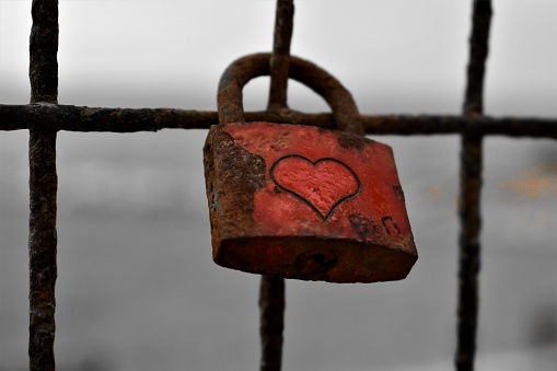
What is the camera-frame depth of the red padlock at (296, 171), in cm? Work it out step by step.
Edges: (306, 60), (306, 280)
Actual size parallel to the image plane: about 4.7 cm
Size in pixels = 280 - 60 = 220 px
Focal length: about 1450 px
Depth = focal length * actual size / size in pixels = 1450 * 4.7 / 220 = 31.0 cm
